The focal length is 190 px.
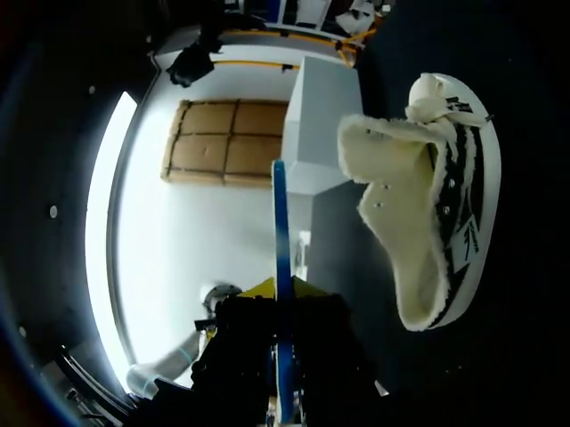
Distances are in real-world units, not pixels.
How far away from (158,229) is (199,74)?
1.31 m

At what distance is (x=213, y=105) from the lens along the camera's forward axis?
1452 millimetres

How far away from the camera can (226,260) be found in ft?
4.76

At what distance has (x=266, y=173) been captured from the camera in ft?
4.72

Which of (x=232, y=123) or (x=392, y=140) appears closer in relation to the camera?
(x=392, y=140)

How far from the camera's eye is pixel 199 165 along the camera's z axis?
4.599 ft

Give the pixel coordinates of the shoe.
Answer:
(445, 205)

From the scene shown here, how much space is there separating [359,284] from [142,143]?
80.66 inches

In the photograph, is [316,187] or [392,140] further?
[316,187]

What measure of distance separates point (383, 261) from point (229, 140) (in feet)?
4.85

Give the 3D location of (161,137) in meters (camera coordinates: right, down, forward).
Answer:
(-1.175, -0.706, 1.428)

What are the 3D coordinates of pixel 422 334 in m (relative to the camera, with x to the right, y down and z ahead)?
(0.163, 0.146, 0.140)

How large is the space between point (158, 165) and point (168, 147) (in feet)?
0.68

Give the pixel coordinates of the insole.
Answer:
[280,267]

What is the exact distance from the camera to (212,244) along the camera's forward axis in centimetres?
144.6

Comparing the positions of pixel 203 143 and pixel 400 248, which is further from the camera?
pixel 203 143

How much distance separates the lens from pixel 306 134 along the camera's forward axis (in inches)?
12.98

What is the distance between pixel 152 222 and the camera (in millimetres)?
1377

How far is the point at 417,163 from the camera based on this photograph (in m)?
0.13
